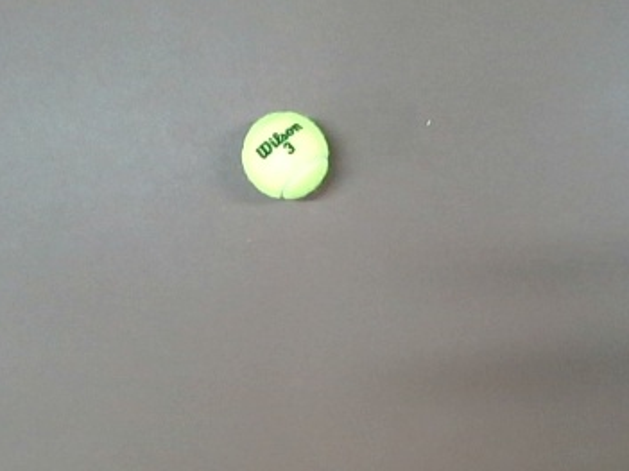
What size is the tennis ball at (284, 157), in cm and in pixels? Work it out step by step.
Real size ≈ 6.7 cm
Edge pixels: (281, 198), (289, 111)
Size in the image = √((289 - 281)² + (198 - 111)²) = 87 px
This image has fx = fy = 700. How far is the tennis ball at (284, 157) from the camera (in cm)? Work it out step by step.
Distance from the camera = focal length · real size / size in the image = 700 · 6.7 / 87 = 53.9 cm
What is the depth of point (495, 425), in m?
0.648
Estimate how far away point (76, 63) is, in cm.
57.0
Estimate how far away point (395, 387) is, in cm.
63.7
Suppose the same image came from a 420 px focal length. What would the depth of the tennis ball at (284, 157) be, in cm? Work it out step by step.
Distance from the camera = focal length · real size / size in the image = 420 · 6.7 / 87 = 32.3 cm
